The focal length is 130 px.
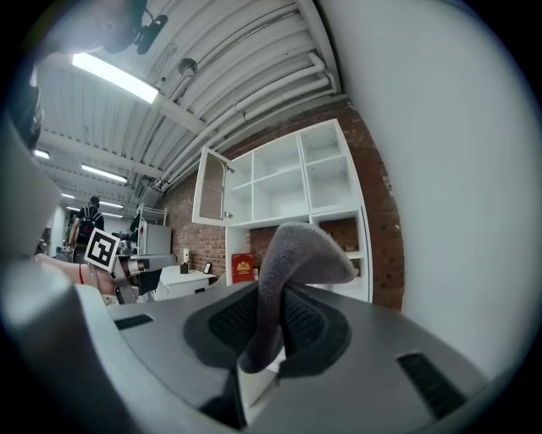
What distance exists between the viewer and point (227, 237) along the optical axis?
3.399ft

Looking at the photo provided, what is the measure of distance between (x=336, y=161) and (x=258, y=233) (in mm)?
923

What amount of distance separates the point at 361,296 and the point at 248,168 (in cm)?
145.8

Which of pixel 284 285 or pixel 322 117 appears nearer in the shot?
pixel 284 285

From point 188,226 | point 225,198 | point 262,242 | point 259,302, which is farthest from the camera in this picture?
point 188,226

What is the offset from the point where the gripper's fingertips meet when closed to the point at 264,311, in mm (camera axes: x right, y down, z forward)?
(1, 28, -12)

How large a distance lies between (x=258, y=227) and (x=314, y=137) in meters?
0.912

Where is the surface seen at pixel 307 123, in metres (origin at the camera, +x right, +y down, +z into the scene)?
(0.401, -1.052, 1.219)

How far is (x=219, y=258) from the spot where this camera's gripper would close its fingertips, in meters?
1.607

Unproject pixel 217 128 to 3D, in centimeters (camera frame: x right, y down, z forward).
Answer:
(-79.1, -127.5, 154.1)

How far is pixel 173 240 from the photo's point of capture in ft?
7.600

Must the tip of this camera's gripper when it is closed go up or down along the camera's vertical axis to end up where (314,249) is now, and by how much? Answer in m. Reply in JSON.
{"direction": "up", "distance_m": 0.027}

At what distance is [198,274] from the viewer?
145.4 centimetres

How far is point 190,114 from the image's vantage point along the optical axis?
1429 millimetres

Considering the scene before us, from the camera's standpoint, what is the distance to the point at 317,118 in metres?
1.174

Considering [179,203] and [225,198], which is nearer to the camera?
[225,198]

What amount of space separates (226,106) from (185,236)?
7.332 feet

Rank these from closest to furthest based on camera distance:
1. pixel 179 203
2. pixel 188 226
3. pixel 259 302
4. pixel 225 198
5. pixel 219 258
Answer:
1. pixel 259 302
2. pixel 225 198
3. pixel 219 258
4. pixel 188 226
5. pixel 179 203

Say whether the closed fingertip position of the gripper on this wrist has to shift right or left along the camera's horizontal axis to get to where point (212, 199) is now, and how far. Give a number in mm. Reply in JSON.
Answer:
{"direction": "left", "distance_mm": 470}

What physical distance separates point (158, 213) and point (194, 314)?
3.964m

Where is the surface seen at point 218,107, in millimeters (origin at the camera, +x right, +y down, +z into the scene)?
(-767, -1581, 1424)

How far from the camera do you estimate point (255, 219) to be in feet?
3.074

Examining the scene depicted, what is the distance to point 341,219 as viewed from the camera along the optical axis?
905 millimetres

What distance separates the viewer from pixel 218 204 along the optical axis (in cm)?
101.2

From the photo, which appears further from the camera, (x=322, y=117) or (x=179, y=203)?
(x=179, y=203)

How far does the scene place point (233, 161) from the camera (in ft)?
3.867

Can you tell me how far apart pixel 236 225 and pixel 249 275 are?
0.432 m
